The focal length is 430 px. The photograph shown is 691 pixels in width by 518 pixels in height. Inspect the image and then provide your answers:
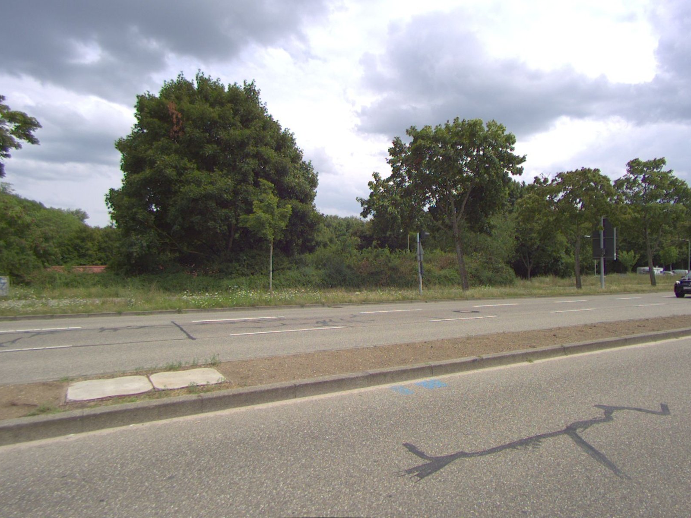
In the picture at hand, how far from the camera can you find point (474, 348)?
6.55m

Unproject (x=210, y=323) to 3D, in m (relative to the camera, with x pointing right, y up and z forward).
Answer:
(-3.49, -1.61, 10.90)

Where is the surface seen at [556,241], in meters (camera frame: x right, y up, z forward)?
(29.08, 2.39, 59.80)

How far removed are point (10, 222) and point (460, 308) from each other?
2272cm

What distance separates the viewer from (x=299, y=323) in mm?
10845

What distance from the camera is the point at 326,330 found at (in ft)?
31.5

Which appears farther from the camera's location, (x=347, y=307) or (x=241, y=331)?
(x=347, y=307)

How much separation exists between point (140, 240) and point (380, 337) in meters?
17.2

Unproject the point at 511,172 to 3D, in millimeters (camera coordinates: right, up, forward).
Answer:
(9505, 4819, 24898)

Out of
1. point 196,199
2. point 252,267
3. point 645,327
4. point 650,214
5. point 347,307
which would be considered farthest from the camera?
point 650,214

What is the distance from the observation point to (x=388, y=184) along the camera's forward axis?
1011 inches

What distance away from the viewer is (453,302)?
18535mm

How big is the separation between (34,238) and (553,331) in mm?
24404

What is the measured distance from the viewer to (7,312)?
1323 cm

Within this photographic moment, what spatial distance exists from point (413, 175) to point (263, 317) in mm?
17803

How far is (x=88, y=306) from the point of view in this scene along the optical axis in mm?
14623

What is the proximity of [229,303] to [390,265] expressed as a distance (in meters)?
17.0

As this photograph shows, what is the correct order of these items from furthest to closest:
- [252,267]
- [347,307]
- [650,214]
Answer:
[650,214] → [252,267] → [347,307]

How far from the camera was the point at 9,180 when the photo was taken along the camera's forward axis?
4264cm

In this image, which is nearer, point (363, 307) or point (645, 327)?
point (645, 327)

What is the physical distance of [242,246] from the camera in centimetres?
2559

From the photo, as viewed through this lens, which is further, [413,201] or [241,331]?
[413,201]

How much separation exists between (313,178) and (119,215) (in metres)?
11.8
